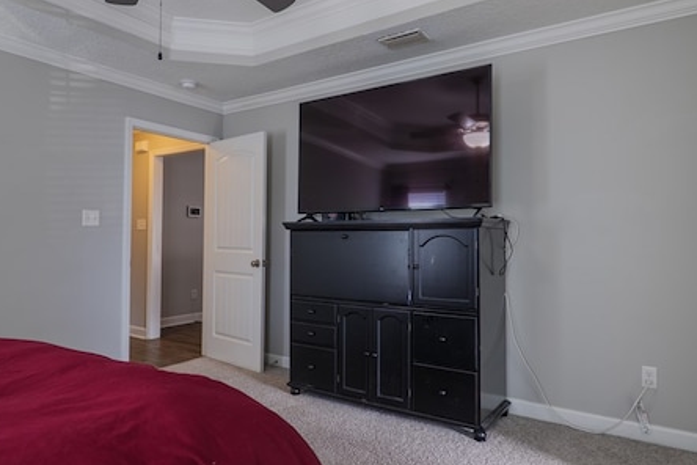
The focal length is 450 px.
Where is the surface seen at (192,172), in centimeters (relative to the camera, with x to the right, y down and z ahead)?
(-205, -79, 586)

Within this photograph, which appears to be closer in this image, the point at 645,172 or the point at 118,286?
the point at 645,172

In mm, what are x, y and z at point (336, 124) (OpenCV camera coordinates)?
(-85, -788, 3254)

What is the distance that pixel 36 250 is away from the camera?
3.05 metres

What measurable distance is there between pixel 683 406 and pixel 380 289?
1735 mm

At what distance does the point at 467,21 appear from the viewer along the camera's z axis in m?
2.60

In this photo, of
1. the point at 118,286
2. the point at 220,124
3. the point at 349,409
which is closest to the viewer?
the point at 349,409

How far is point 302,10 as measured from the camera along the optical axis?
293cm

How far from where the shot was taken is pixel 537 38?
2742 mm

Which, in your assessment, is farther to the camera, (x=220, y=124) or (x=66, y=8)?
(x=220, y=124)

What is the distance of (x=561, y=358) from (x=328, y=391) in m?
1.49

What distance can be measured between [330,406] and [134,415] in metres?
2.10

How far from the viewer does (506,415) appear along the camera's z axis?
2.80 meters

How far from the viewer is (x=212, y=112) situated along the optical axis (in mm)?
4251

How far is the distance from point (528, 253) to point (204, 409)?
7.38 feet

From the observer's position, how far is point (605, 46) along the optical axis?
2579 mm

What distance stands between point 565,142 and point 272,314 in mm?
2710

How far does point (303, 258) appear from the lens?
10.5ft

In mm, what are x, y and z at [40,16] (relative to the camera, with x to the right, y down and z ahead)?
(-1845, -1293, 2673)

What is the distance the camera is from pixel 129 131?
11.8 ft

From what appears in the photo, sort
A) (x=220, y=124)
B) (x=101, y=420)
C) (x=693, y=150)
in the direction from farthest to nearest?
(x=220, y=124) > (x=693, y=150) > (x=101, y=420)

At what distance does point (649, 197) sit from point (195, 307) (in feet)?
17.2

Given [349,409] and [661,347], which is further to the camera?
[349,409]
